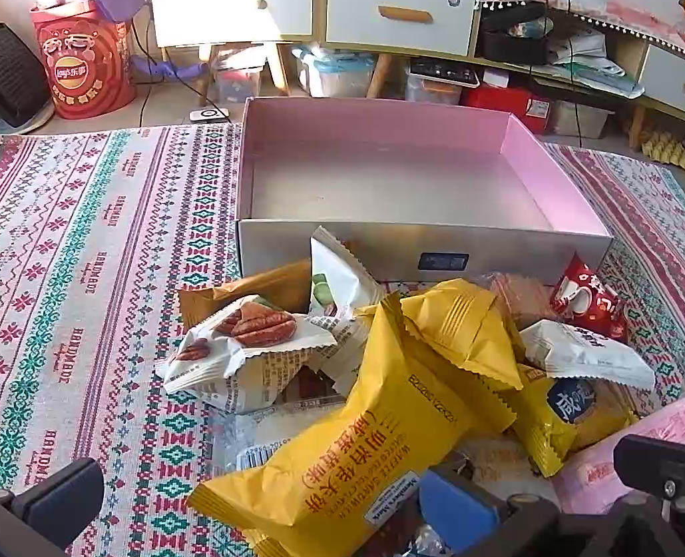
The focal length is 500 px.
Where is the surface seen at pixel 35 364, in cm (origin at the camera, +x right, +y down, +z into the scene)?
(-17.1, 4.4, 23.7)

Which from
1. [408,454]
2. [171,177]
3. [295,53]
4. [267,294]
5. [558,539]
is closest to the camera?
[558,539]

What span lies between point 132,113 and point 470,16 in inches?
35.51

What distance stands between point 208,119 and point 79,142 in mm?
777

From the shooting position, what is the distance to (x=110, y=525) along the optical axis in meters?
0.181

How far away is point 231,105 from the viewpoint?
1237 millimetres

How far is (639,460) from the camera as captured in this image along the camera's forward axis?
140 millimetres

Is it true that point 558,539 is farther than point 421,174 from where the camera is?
No

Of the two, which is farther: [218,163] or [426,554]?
[218,163]

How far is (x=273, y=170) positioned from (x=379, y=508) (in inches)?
11.90

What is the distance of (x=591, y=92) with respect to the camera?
1233 mm

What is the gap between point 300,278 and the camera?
269 mm

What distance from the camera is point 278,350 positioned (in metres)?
0.201

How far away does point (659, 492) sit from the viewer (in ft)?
0.416

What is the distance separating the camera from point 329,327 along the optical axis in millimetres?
220

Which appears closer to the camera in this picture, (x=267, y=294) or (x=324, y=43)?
(x=267, y=294)

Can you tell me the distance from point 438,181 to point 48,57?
1.198 meters

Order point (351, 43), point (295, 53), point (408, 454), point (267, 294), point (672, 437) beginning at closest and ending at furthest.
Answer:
point (408, 454)
point (672, 437)
point (267, 294)
point (351, 43)
point (295, 53)

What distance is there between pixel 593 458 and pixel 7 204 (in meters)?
0.454

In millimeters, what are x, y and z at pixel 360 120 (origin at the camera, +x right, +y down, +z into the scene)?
(20, -144, 439)

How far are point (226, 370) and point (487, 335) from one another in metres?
0.107

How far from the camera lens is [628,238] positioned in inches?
15.67

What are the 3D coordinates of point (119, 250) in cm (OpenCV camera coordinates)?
(-15.1, -2.3, 31.6)
